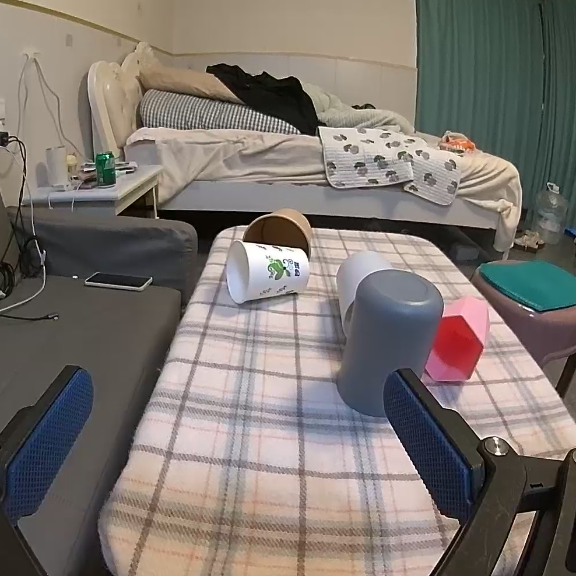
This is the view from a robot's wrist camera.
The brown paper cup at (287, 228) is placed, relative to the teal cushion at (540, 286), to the left in this shot.
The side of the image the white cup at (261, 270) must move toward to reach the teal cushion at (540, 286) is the right.
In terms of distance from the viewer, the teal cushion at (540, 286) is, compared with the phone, closer.
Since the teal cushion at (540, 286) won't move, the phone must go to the right in the image to meet it.
